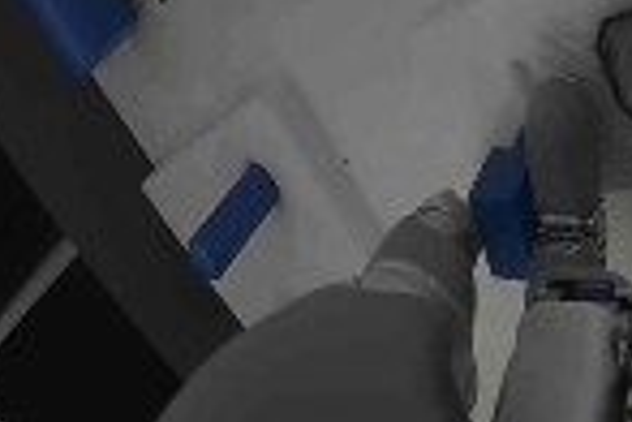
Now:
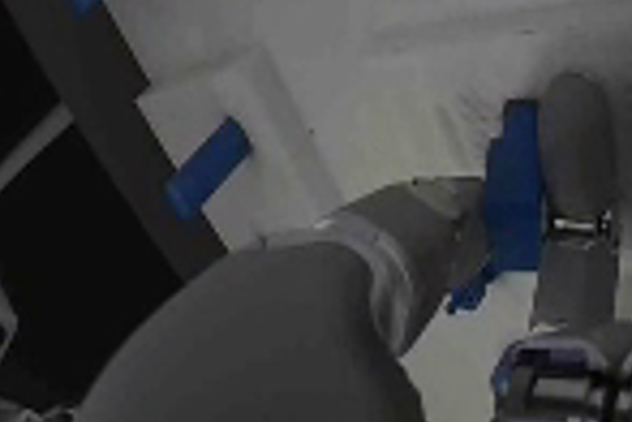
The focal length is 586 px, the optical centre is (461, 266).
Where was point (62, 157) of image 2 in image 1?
[63, 295]
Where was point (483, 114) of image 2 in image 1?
[568, 48]
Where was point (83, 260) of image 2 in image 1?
[95, 401]
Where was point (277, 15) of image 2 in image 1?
[303, 23]
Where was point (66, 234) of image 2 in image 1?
[75, 377]
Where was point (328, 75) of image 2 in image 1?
[367, 79]
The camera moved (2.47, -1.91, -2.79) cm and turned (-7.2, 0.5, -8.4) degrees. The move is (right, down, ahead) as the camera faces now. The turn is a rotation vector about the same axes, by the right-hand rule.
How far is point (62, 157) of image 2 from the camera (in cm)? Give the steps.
Same point in image 1: (63, 295)
Lens distortion: too large to triangulate
Estimated depth ≈ 138.3 cm
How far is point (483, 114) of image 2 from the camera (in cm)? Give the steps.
Same point in image 1: (568, 48)
Lens distortion: too large to triangulate
Estimated depth ≈ 14.9 cm
